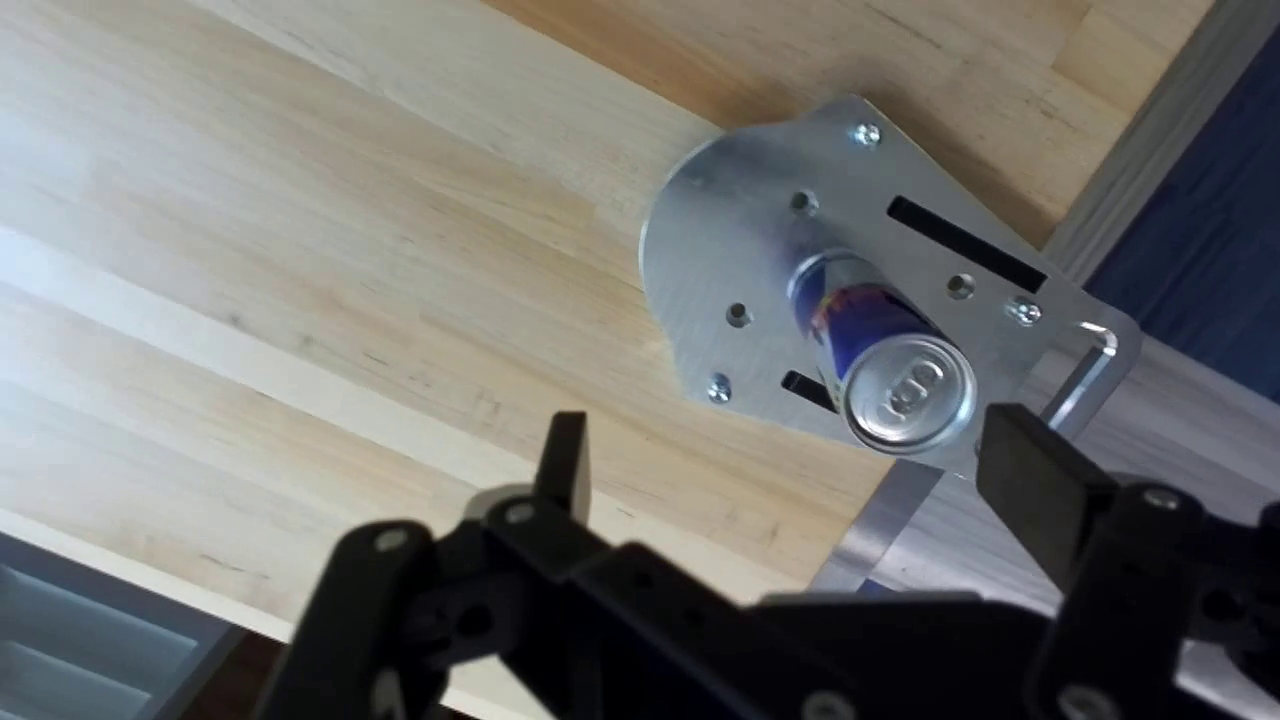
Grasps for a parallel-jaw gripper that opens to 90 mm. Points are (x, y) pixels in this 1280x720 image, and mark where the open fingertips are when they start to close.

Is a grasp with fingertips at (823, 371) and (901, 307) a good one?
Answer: No

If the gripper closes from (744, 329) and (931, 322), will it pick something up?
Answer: No

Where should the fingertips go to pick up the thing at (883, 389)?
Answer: [[813, 414], [965, 318]]

